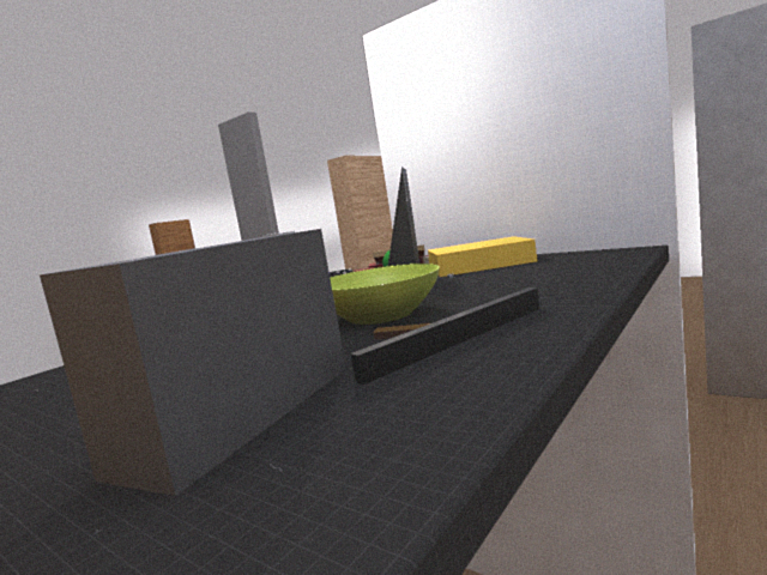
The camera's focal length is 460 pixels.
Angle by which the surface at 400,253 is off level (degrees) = 90
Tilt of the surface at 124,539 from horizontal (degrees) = 0
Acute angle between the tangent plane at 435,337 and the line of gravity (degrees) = 0
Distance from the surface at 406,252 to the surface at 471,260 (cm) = 13
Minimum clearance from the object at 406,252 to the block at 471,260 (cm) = 3
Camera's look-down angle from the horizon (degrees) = 9
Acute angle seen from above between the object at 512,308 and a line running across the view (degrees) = 39
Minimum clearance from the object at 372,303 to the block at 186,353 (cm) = 10
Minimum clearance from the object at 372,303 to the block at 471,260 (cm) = 19
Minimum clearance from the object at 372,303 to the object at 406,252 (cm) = 13
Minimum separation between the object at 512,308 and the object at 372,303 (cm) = 9
